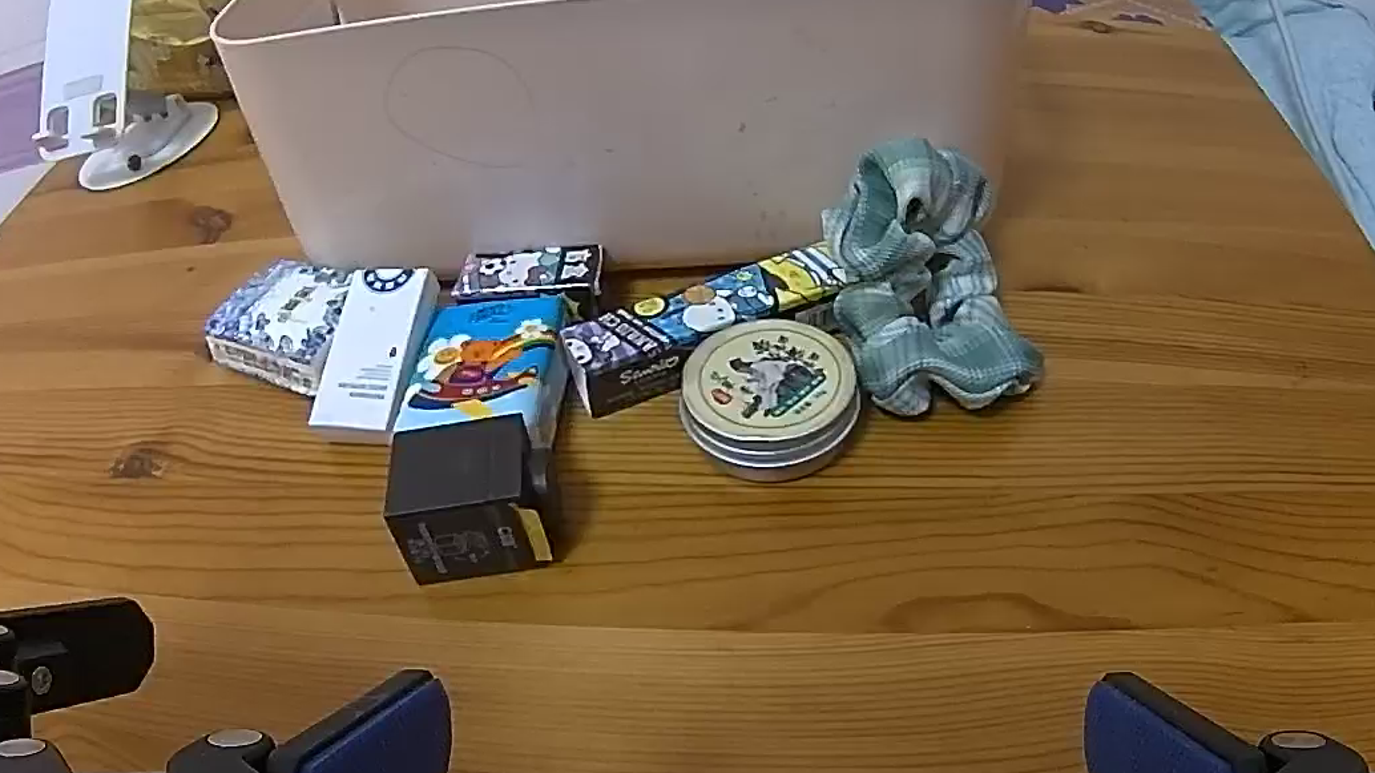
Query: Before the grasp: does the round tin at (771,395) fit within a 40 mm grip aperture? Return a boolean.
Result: false
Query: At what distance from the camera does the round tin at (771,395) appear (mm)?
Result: 288 mm
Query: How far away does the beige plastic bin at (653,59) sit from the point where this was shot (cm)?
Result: 28.6 cm
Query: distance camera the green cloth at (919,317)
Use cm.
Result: 32.1 cm
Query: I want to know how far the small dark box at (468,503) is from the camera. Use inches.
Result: 9.7 in
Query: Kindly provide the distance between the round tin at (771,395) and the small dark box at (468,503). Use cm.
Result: 9.2 cm
